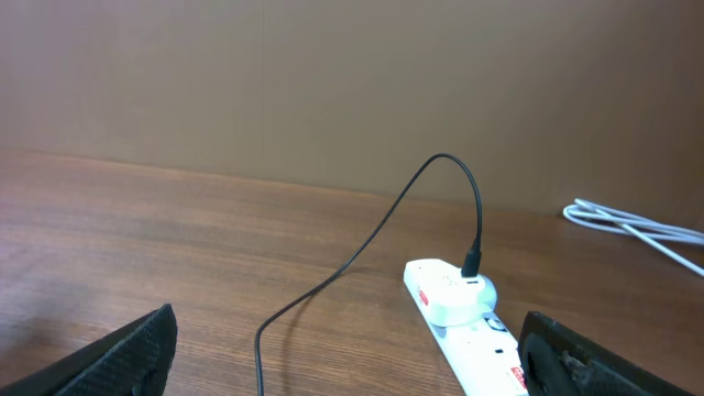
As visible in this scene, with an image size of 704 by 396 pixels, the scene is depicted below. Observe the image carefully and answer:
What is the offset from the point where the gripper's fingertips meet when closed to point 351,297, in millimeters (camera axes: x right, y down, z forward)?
(3, 72, 286)

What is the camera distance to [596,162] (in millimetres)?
564

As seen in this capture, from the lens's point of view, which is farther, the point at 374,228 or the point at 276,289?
the point at 374,228

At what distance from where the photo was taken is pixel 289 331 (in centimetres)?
33.2

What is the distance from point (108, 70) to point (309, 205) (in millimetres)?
422

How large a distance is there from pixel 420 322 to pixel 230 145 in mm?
455

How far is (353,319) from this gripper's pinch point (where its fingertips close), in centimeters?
27.2

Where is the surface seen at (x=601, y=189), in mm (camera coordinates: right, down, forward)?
(416, -12, 581)

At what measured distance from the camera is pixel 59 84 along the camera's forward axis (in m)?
0.631

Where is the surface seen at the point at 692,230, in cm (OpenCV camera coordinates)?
(53.9, 5.2, 55.4)

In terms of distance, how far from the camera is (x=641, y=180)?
56.6 centimetres

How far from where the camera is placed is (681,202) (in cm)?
57.0

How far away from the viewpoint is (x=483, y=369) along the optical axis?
0.282m

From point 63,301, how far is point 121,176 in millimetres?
329

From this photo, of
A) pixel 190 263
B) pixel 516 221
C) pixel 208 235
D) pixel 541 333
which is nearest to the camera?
pixel 541 333

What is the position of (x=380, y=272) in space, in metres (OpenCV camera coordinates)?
(0.038, 0.089, 0.425)

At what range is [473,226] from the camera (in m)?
0.549

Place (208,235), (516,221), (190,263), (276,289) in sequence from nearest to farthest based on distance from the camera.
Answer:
1. (276,289)
2. (190,263)
3. (208,235)
4. (516,221)

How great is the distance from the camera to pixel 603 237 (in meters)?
0.546

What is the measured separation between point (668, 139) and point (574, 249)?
230mm

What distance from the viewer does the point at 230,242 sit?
1.503 ft

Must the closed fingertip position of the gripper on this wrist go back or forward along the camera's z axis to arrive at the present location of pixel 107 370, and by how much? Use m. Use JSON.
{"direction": "back", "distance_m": 0.026}

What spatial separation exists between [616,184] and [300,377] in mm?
578

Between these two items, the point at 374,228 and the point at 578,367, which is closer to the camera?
the point at 578,367

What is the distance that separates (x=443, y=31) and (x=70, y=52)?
619mm

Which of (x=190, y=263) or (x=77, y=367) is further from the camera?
(x=190, y=263)

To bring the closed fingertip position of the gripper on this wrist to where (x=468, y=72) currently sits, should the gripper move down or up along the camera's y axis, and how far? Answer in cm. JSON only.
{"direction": "up", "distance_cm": 22.3}
